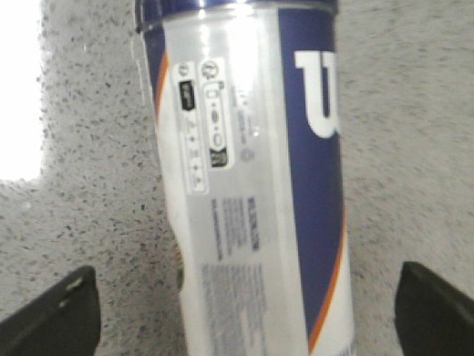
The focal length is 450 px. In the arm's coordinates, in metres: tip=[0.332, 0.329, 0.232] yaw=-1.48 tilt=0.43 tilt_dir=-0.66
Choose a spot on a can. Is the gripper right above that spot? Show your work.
Can: at (252, 195)
Spot straight below the gripper: (260, 299)
Error right in the image ~ -0.005 m
Error up in the image ~ 0.029 m
Image right, in the arm's axes = (cos(yaw), sin(yaw)) = (cos(-1.48), sin(-1.48)) = (0.091, -0.996)
Image up, in the arm's axes = (-sin(yaw), cos(yaw)) = (0.996, 0.091)
Move = error right * image right + error up * image up = -0.005 * (0.091, -0.996) + 0.029 * (0.996, 0.091) = (0.028, 0.008) m
Target = tip + move = (0.332, 0.329) + (0.028, 0.008) = (0.360, 0.337) m
Length of the move = sqrt(0.028**2 + 0.008**2) = 0.029 m
Lined up (within 0.02 m)? 0.029 >= 0.02, so no
